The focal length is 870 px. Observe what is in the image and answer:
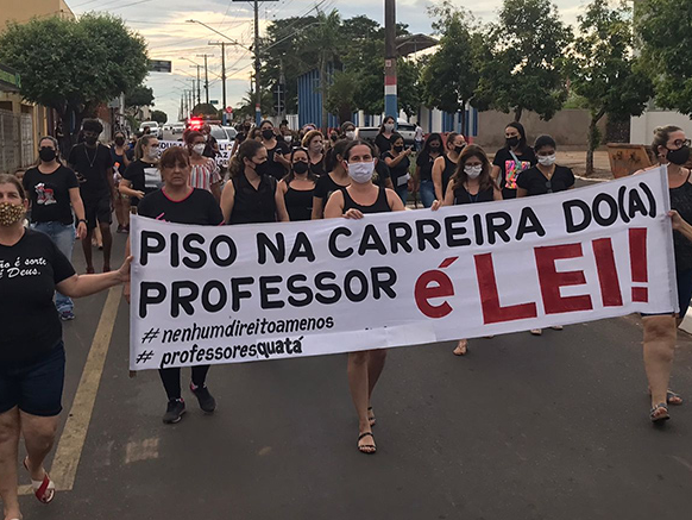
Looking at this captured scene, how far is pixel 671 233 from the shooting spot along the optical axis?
518 cm

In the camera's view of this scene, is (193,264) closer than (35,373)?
No

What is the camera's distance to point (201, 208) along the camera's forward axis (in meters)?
5.63

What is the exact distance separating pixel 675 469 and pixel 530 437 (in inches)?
33.9

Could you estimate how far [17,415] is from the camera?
4182mm

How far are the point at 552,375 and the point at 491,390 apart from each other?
2.05 ft

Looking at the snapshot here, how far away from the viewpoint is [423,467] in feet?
15.7

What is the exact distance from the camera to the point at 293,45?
253 ft

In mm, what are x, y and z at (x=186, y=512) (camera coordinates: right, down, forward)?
(-778, 1228, 4291)

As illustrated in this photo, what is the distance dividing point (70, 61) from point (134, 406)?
31922 mm

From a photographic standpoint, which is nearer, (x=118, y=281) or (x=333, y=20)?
(x=118, y=281)

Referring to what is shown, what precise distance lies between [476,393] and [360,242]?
159 centimetres

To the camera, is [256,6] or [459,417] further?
[256,6]

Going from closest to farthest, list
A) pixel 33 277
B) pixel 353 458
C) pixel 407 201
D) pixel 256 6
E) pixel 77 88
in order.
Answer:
pixel 33 277
pixel 353 458
pixel 407 201
pixel 77 88
pixel 256 6

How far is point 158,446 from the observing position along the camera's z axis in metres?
5.20

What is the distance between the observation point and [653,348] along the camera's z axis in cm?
542

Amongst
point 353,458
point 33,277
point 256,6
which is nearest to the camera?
point 33,277

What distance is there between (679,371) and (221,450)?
353cm

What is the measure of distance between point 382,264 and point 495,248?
72 cm

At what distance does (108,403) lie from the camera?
238 inches

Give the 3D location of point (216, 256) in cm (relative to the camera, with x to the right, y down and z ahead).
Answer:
(-74, -2, 502)

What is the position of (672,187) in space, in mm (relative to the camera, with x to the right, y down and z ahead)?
(2091, -465, 5520)

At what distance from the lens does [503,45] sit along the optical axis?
27.7 m
